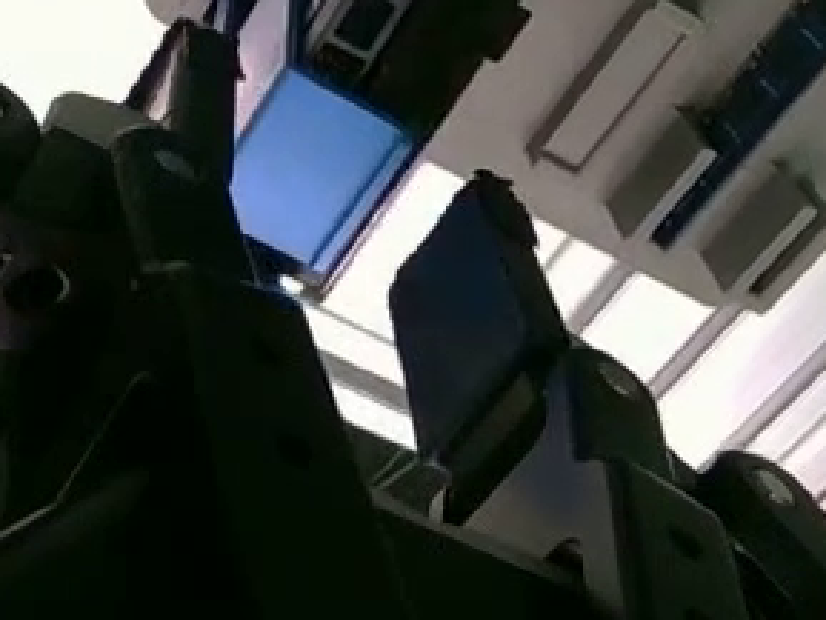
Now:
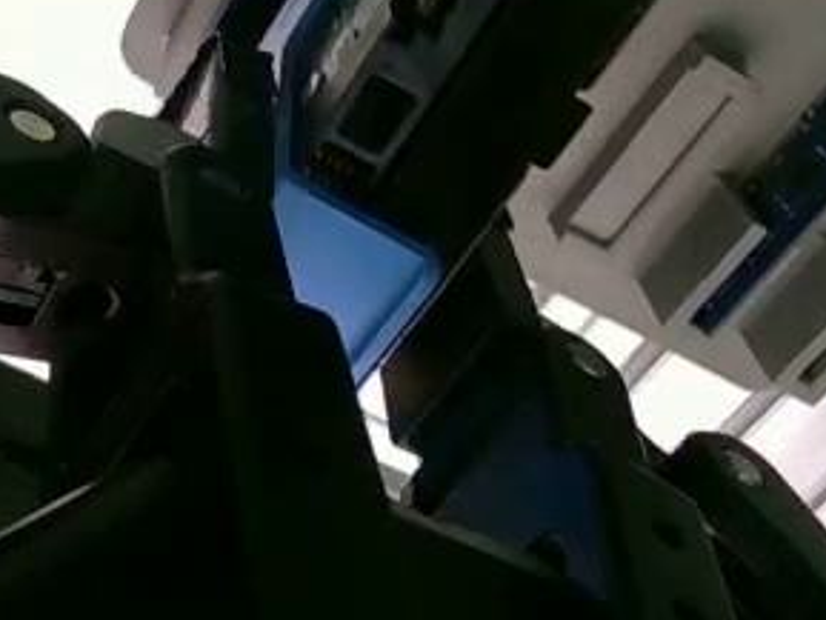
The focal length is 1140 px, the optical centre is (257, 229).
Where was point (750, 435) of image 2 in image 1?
[711, 355]
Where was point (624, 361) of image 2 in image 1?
[596, 280]
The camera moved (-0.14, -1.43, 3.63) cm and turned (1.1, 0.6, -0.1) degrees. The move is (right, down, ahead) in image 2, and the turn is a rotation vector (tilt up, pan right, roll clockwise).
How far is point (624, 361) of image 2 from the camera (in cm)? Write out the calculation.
In image 1: (596, 280)
Lens distortion: small
Corrected for the turn = (596, 280) rotated by (-1.1, -0.6, 0.1) degrees = (583, 302)
Disparity in y = 302 - 361 = -59 px
Pixels from centre = 302 - 229 = 73 px
Depth = (focal length * move down - pixels from centre * move ahead) / disparity = (1140 * (-1.43) - 73 * 3.63) / (-59) = (-1630.2 - 264.99) / (-59) = -1895.19 / (-59) = 32.1 cm
